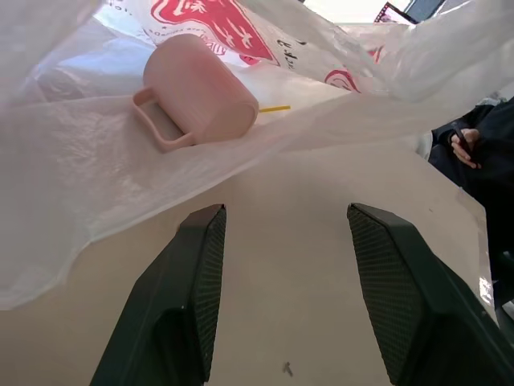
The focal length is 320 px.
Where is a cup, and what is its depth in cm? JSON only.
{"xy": [211, 106], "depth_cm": 22.9}
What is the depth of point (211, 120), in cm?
22.7
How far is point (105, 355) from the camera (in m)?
0.055
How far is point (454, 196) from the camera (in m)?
0.585
